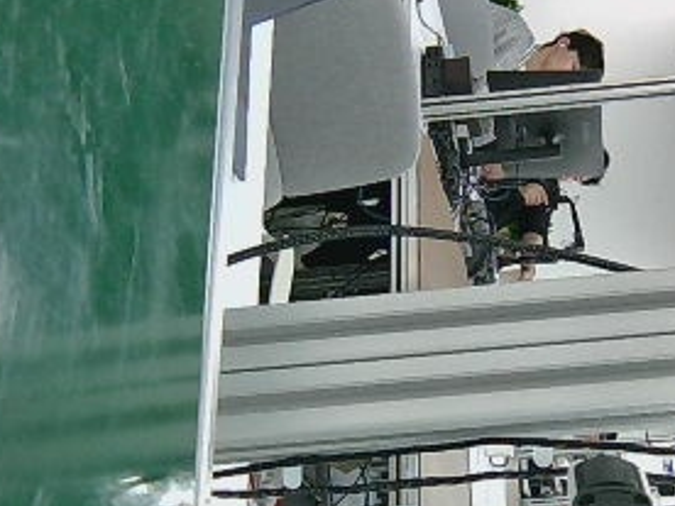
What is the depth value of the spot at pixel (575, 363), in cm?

About 45cm from the camera.

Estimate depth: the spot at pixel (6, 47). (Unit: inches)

The camera is 9in from the spot at pixel (6, 47).

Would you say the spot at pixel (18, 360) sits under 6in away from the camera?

No.

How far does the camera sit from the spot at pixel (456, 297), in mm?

The spot at pixel (456, 297) sits about 478mm away.

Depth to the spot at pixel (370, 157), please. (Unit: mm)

2087mm, roughly.

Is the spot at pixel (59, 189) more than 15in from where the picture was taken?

No.

